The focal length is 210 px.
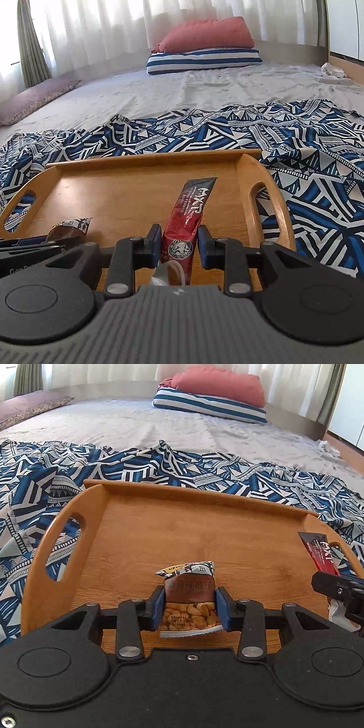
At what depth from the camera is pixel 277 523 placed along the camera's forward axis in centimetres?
28.6

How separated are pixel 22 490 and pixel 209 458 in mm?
366

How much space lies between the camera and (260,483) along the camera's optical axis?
394 millimetres

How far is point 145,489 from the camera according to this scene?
0.267m

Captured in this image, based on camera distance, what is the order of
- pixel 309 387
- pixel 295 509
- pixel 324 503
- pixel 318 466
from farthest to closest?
pixel 309 387, pixel 318 466, pixel 324 503, pixel 295 509

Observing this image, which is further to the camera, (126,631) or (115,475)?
(115,475)

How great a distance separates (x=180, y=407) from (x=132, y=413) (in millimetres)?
296

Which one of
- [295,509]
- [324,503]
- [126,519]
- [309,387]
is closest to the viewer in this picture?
[126,519]

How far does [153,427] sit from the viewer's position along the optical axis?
0.587 meters

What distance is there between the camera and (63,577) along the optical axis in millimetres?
159

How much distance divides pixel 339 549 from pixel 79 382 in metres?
1.690

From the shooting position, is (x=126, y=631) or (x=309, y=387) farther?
(x=309, y=387)

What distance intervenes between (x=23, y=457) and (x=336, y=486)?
0.860 metres

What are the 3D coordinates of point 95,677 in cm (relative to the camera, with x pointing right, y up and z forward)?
(-2.5, -3.7, 4.6)

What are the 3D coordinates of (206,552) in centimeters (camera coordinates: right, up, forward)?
(2.6, -0.6, 22.2)

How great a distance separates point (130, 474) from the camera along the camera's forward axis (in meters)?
0.327

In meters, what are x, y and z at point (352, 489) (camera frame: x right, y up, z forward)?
(0.582, 0.193, 0.521)

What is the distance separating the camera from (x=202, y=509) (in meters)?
0.275

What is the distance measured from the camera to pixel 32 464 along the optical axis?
0.338 metres

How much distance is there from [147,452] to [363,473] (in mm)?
1212

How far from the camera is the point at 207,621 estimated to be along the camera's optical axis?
14.8 cm

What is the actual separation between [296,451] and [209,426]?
1.206 ft

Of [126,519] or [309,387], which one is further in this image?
[309,387]
